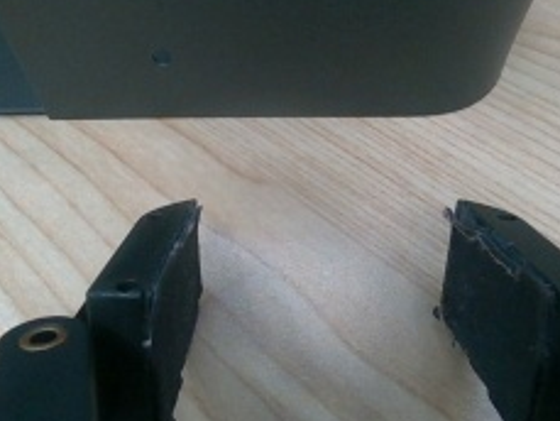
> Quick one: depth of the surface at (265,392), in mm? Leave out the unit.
99
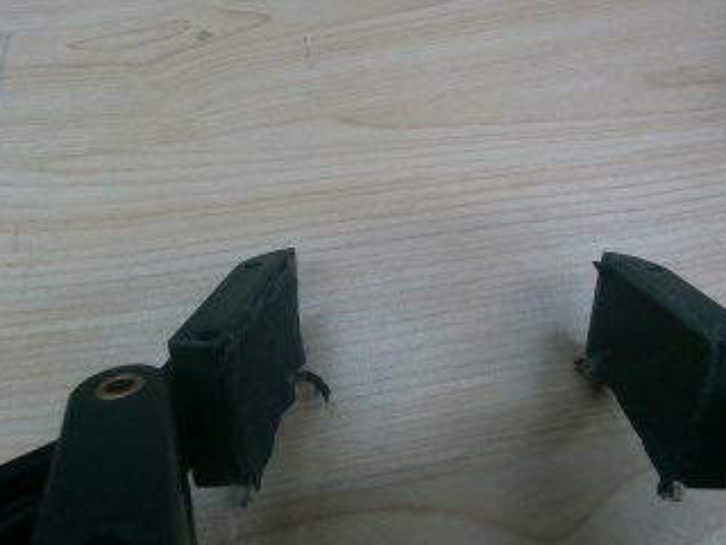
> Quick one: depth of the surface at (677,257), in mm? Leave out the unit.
111
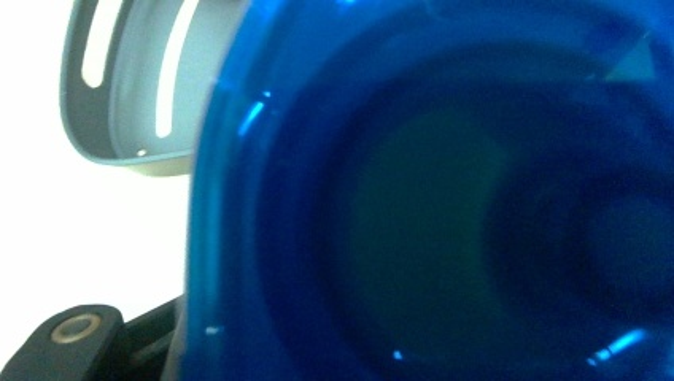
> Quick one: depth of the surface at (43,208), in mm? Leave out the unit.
199
